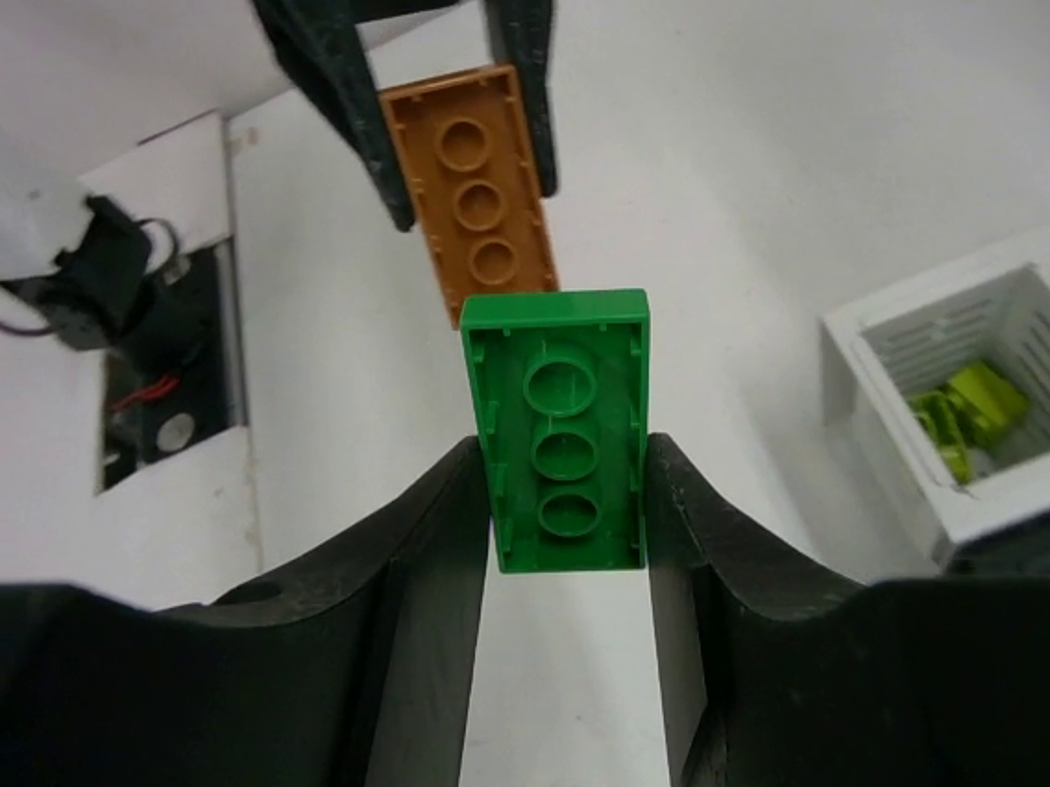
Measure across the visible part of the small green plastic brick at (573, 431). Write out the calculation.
Physical size ≈ 3.0 cm
Opposite edges: (479, 434), (645, 429)
Size in the image = √((645 − 479)² + (434 − 429)²) = 166 px
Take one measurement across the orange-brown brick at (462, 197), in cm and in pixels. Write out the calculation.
Physical size ≈ 3.1 cm
Opposite edges: (416, 209), (536, 179)
Size in the image = √((536 − 416)² + (209 − 179)²) = 124 px
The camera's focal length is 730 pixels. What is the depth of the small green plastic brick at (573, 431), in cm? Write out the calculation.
Distance from the camera = focal length × physical size ÷ size in the image = 730 × 3.0 ÷ 166 = 13.2 cm
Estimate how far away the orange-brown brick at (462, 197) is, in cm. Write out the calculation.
Distance from the camera = focal length × physical size ÷ size in the image = 730 × 3.1 ÷ 124 = 18.2 cm
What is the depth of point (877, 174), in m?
0.495
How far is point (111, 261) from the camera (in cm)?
48.5
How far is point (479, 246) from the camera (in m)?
0.188
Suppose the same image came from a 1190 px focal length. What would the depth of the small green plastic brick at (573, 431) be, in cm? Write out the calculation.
Distance from the camera = focal length × physical size ÷ size in the image = 1190 × 3.0 ÷ 166 = 21.5 cm
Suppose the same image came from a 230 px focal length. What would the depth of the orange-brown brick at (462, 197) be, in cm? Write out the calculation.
Distance from the camera = focal length × physical size ÷ size in the image = 230 × 3.1 ÷ 124 = 5.8 cm
